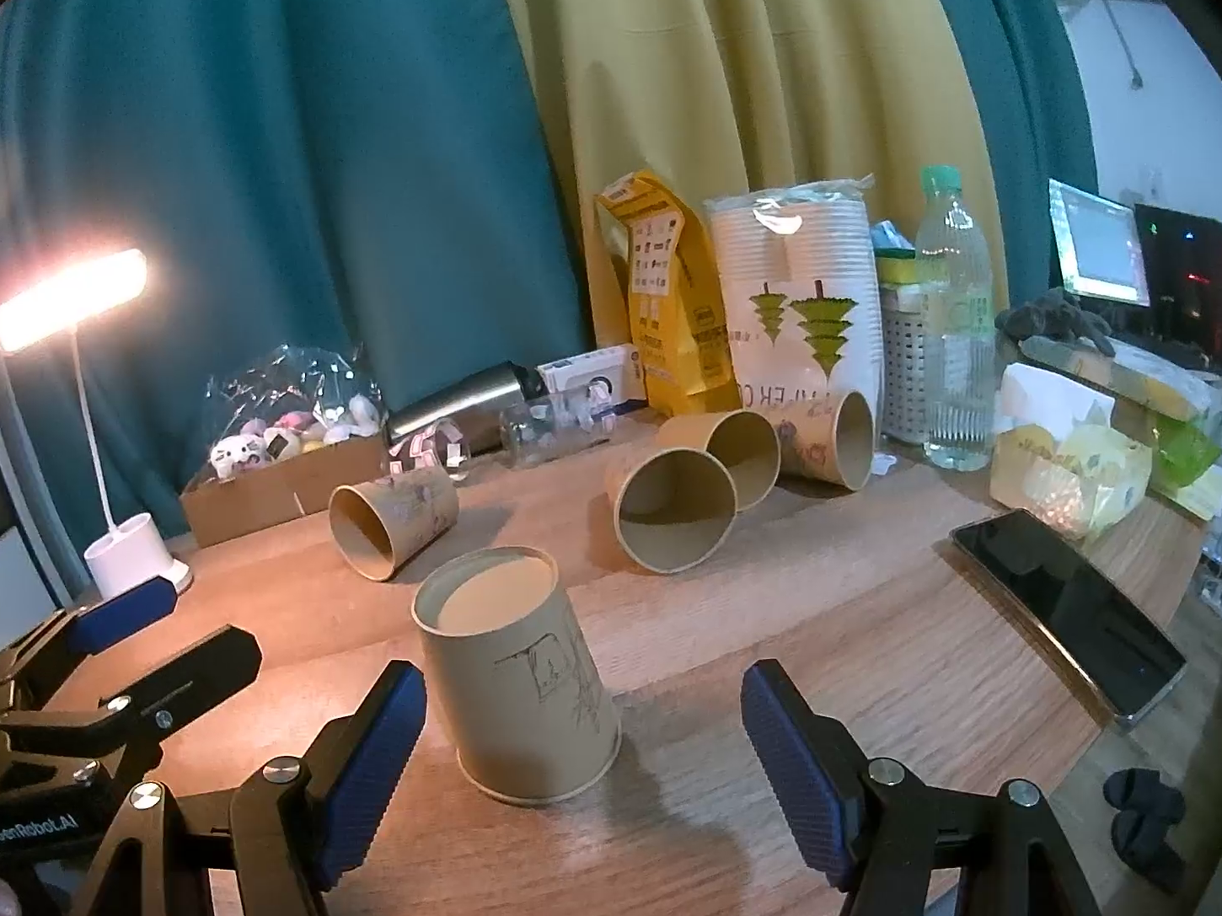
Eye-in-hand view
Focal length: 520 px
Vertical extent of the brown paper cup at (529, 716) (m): 0.082
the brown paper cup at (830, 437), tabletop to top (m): 0.068
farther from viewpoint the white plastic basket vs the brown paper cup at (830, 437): white plastic basket
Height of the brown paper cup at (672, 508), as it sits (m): 0.066
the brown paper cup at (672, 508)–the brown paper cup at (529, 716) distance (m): 0.216
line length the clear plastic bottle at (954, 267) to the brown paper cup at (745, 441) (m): 0.215
